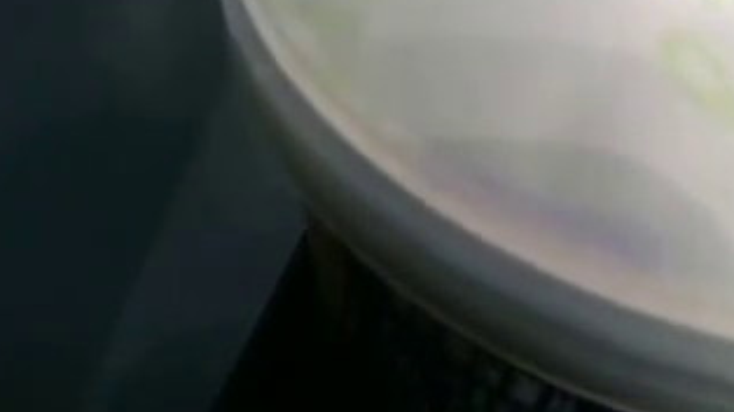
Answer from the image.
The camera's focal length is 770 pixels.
Checking: how far is the surface at 164,298 from my camera right now? Report lengths in cm. Leave out the unit.
27.0
distance camera the surface at 148,261
Report lengths in cm. Leave out the unit.
27.9
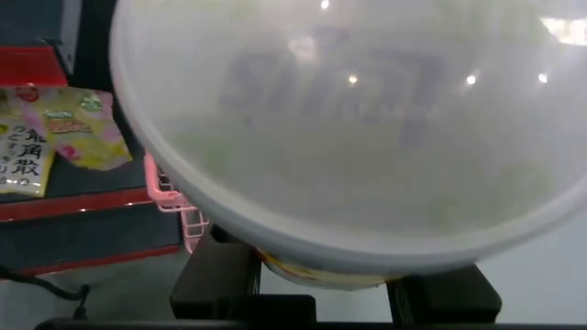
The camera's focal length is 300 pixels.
Checking: how far is the surface at 40,60 from my camera right now? Report lengths in cm. Leave out the unit.
29.8
distance camera the surface at 18,44
Report lengths in cm. Leave out the unit.
28.6
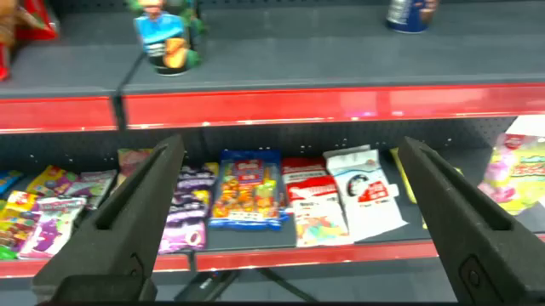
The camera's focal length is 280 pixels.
Checking: how far is the surface at 329,73 from my camera right now? Report lengths in cm. Leave out the unit.
34.8
distance camera the surface at 197,207
Report lengths in cm. Leave out the unit.
67.6
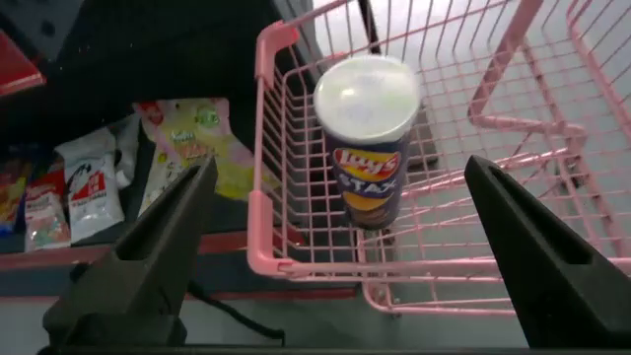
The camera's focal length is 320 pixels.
Checking: how far is the surface at 103,326 from my camera right now? Report lengths in cm. Leave out the unit.
6.4
distance camera the surface at 143,300
Report lengths in cm. Leave out the unit.
7.2
